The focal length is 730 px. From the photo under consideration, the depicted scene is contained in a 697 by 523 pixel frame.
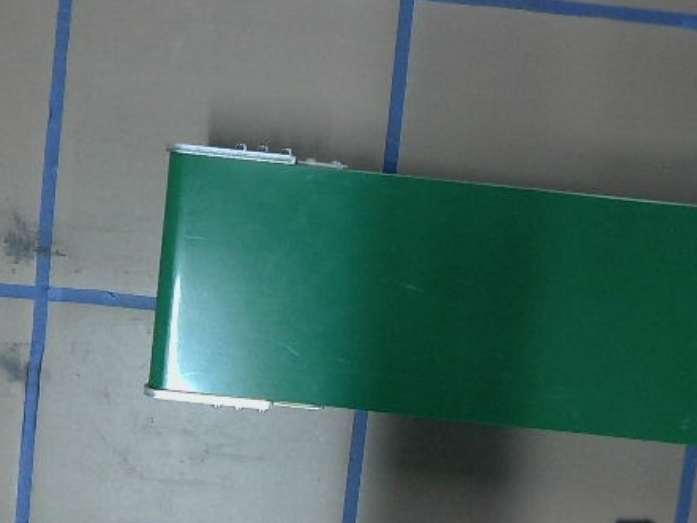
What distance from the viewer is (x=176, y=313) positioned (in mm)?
452

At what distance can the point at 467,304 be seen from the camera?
0.454 metres

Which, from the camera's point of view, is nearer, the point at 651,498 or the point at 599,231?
the point at 599,231

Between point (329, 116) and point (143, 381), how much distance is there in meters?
0.236

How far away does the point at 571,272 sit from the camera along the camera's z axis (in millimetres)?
454

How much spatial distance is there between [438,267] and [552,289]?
0.072m

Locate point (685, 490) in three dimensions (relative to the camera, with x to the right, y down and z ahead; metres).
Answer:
(0.245, 0.167, 0.536)

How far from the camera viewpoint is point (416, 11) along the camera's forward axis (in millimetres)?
520

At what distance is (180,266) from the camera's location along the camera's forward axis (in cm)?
45.1

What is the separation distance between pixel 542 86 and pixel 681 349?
203 mm

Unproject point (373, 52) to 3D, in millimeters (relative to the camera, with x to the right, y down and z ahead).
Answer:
(18, -148, 521)

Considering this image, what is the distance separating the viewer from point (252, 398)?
0.455 m

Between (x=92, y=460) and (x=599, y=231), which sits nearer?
(x=599, y=231)

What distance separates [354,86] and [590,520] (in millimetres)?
359

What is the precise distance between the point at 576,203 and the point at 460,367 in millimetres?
123

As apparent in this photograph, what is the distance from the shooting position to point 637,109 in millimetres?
524

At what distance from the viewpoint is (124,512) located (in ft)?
1.757

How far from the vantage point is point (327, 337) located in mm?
454

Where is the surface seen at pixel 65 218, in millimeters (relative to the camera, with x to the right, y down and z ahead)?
(-205, -31, 526)

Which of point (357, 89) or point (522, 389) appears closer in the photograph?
point (522, 389)

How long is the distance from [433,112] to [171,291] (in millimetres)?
223
